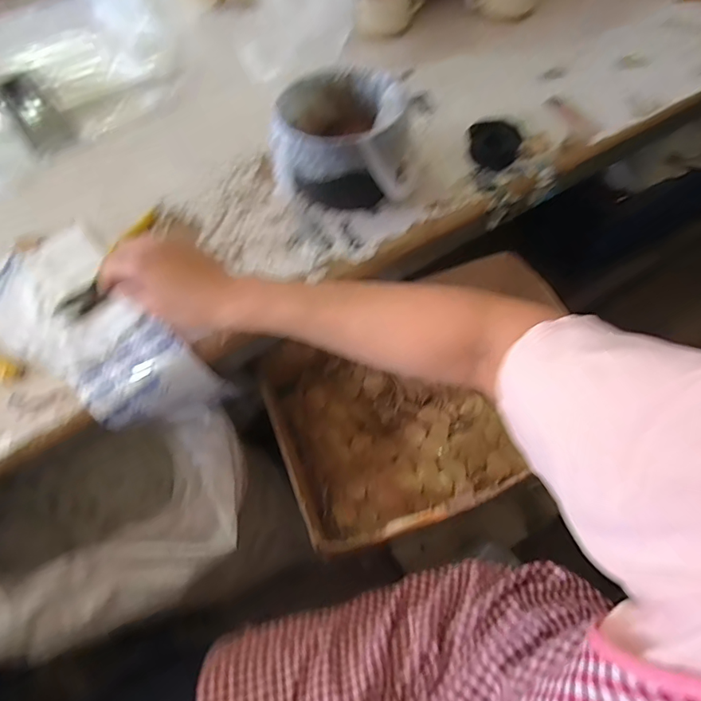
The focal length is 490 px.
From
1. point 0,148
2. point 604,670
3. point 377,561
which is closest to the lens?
point 604,670

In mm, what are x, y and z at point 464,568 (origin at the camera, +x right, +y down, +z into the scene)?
(120, 228, 518)

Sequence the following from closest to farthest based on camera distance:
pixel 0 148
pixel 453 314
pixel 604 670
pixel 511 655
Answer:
pixel 604 670, pixel 453 314, pixel 511 655, pixel 0 148

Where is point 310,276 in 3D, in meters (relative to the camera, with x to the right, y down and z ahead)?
(-0.045, -0.083, 0.550)

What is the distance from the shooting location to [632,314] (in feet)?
4.413

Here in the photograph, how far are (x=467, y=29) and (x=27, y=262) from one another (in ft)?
2.589

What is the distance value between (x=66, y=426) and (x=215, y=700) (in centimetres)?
28.5

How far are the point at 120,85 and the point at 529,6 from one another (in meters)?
0.677

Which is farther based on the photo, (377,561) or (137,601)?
(377,561)

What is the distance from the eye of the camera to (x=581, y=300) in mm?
1376

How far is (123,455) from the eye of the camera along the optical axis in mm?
715

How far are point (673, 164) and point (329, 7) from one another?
3.056ft

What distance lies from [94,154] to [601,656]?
2.657ft

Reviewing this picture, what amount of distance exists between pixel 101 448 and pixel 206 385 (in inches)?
12.26

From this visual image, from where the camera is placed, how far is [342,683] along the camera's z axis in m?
0.434

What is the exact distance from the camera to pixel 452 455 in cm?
69.8

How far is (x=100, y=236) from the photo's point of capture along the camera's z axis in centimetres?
61.0

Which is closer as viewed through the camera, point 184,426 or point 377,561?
point 184,426

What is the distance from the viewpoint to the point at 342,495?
699mm

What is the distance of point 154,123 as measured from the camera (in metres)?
0.745

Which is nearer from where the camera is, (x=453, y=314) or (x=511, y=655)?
(x=453, y=314)

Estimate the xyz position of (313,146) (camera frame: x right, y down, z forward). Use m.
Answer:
(-0.038, -0.211, 0.514)

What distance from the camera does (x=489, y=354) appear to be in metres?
0.359
